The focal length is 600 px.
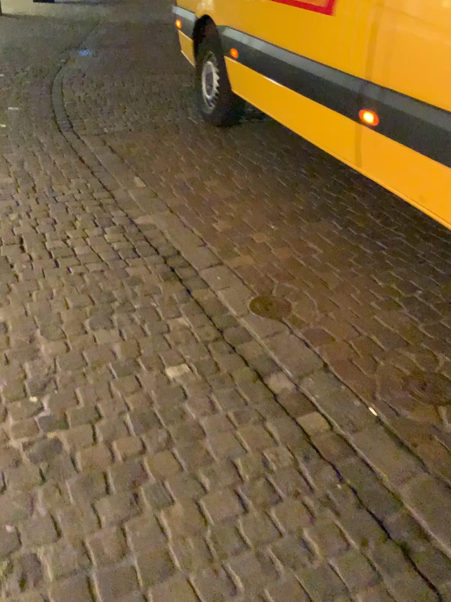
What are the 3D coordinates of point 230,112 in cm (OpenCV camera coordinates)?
(4, -152, 482)

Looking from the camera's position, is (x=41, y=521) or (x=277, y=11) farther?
(x=277, y=11)

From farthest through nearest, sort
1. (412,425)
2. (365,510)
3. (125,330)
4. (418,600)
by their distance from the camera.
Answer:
1. (125,330)
2. (412,425)
3. (365,510)
4. (418,600)

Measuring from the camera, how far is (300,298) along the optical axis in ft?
8.48

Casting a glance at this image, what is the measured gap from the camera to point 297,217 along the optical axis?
3374mm

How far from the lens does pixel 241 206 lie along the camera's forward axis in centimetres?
351

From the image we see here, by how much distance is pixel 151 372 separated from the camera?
2.11 m

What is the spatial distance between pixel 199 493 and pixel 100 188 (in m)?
2.44

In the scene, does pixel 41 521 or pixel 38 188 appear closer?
pixel 41 521

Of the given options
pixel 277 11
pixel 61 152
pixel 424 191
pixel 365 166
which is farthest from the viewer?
pixel 61 152

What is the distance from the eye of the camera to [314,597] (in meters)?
1.41

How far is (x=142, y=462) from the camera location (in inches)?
68.4

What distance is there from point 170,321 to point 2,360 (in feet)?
2.15

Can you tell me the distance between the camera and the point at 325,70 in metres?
3.11

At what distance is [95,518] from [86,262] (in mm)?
1477

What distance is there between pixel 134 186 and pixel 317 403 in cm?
219

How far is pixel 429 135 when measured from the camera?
8.02ft

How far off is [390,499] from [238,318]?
99 cm

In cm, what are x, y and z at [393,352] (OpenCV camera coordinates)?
(63, 19, 227)

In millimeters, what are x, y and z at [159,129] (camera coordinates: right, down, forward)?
(-531, -1377, 4789)

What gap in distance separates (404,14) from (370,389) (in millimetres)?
1562

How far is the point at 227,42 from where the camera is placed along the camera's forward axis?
14.3ft
